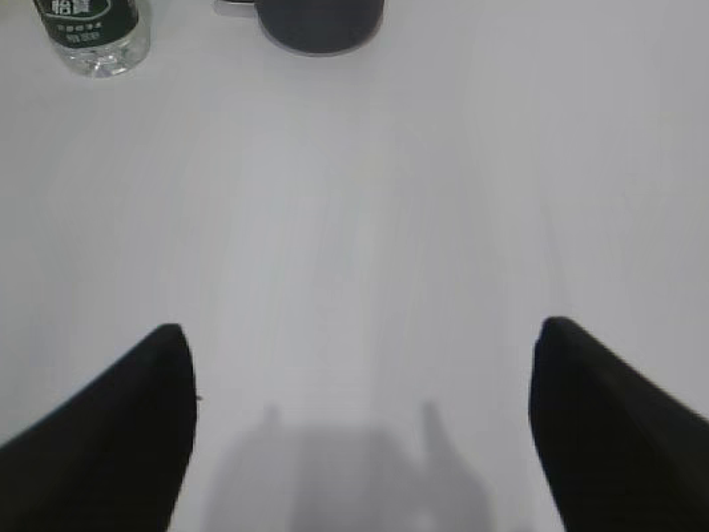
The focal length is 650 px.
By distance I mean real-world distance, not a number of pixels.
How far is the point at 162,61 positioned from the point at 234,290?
190 mm

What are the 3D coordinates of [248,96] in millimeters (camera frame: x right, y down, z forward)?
(-67, -108, 412)

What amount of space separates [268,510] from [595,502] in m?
0.205

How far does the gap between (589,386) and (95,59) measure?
1.320ft

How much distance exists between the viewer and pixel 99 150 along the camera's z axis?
389 millimetres

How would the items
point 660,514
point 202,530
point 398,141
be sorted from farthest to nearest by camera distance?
point 398,141, point 202,530, point 660,514

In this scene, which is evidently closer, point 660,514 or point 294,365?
point 660,514

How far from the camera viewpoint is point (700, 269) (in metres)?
0.334

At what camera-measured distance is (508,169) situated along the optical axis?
1.224 feet

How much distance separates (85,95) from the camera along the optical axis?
41.6 cm

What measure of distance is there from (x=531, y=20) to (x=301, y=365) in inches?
11.69

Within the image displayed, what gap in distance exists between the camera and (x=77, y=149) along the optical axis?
0.390 metres

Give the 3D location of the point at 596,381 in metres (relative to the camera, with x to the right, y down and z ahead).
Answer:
(0.034, 0.016, 0.093)

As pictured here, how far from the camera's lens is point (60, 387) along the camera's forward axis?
307 mm

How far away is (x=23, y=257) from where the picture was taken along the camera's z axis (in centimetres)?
34.8

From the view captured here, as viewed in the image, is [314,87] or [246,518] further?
[314,87]

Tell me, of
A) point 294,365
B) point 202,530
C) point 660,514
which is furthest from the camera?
point 294,365

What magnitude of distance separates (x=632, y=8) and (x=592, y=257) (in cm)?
22.3

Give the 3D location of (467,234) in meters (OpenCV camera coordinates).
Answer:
(0.061, -0.017, 0.348)

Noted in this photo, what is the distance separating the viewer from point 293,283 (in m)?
0.334

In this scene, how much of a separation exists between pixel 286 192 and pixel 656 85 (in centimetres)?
24.5

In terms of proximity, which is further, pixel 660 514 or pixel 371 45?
pixel 371 45

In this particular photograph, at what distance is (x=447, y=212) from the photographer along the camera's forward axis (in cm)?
35.7
